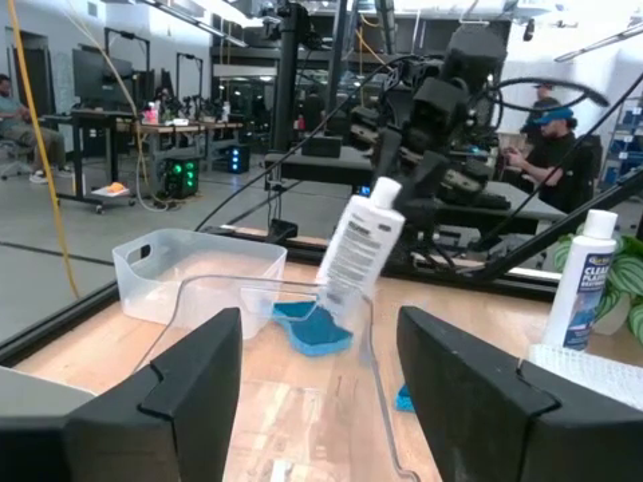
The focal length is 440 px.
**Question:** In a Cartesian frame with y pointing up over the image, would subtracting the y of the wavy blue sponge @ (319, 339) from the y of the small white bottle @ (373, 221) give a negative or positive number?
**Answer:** positive

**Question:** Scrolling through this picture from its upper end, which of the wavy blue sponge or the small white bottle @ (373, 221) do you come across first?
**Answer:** the small white bottle

